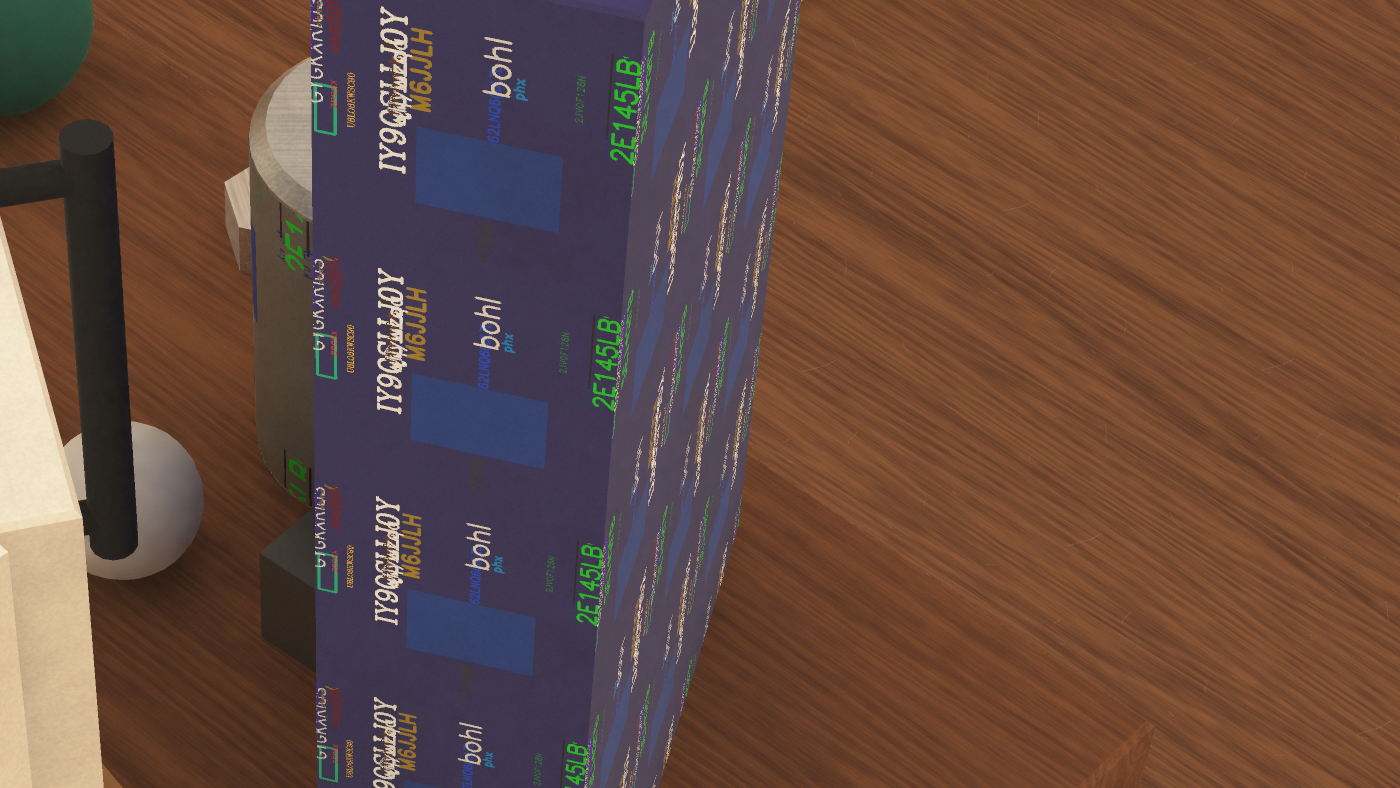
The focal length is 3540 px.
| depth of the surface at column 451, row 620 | 68.2 cm |
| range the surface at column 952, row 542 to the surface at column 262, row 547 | 118.3 cm |
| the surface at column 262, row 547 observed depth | 90.5 cm |
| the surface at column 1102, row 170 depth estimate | 229.5 cm |
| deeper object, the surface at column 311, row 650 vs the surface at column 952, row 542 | The surface at column 952, row 542 |
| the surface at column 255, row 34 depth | 232.8 cm |
